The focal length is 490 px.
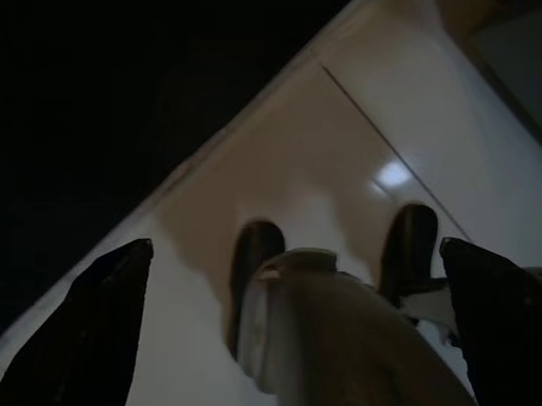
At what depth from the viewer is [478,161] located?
0.72 metres

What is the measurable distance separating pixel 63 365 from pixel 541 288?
0.08 meters

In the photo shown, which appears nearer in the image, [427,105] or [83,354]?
[83,354]

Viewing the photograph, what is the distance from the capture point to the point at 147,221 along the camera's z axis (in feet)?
2.11

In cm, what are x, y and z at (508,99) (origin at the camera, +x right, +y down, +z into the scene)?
(35.0, -15.3, 72.1)

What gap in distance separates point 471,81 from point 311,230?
0.32 meters

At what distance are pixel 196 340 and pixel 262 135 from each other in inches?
11.62

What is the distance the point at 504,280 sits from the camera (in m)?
0.09

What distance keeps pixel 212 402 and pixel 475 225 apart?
1.517 feet

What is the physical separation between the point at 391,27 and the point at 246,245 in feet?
1.20

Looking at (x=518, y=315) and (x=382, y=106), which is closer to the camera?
(x=518, y=315)

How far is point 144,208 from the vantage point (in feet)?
2.10

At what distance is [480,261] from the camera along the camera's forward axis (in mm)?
103

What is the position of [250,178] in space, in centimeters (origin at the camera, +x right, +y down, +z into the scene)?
(-2.7, -3.3, 66.4)

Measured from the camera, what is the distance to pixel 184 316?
0.66m

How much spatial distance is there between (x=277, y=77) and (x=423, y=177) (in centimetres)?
25.4

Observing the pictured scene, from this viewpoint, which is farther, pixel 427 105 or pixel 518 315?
pixel 427 105

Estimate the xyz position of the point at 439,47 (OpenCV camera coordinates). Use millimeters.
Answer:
(240, -222, 700)

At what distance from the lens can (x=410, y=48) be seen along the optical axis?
0.69 meters

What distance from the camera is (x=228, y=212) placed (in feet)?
2.17

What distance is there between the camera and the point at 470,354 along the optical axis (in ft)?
0.33
